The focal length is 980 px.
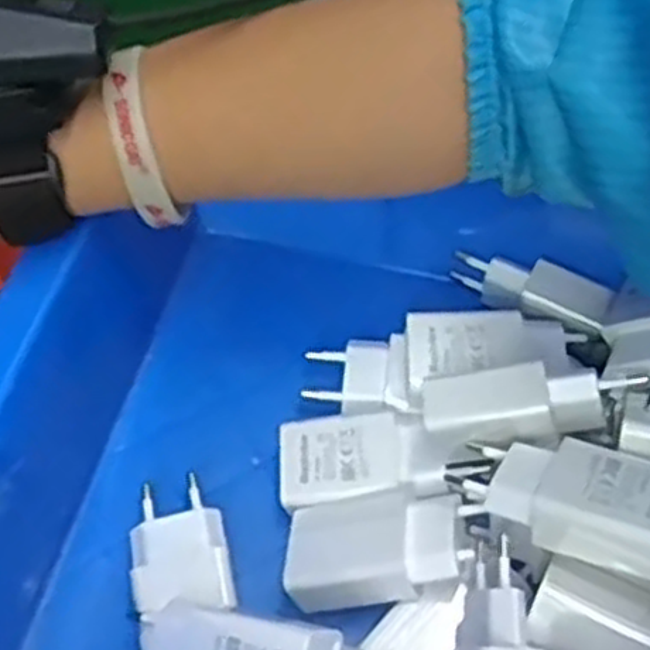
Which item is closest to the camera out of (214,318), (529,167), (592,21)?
(592,21)

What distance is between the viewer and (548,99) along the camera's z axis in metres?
0.30

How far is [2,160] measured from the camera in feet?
1.06

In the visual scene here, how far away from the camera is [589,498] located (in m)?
0.32

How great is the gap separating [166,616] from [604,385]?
0.573 feet

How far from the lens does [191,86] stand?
0.34 m

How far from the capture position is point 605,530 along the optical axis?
316 mm

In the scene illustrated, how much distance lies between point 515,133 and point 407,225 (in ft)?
0.39

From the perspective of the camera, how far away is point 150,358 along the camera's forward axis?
438mm

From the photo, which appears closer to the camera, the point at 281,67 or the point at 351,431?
the point at 281,67

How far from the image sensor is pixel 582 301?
0.41 meters

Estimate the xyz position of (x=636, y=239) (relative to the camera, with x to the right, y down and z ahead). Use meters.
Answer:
(0.102, -0.028, 0.312)

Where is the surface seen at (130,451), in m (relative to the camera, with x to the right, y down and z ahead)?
(-0.081, 0.053, 0.423)

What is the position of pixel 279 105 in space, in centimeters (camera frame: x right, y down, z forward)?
(-1.6, -7.6, 33.6)

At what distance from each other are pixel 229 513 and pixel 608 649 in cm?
16.1

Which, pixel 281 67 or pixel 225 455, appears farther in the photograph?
pixel 225 455

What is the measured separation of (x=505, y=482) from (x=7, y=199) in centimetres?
19.3

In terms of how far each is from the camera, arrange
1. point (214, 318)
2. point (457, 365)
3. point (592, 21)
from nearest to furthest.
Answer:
point (592, 21)
point (457, 365)
point (214, 318)

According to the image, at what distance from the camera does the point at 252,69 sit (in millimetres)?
336

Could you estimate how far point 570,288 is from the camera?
0.41 metres

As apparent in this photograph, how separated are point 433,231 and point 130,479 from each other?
0.17m

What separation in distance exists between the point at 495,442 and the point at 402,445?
0.04 m
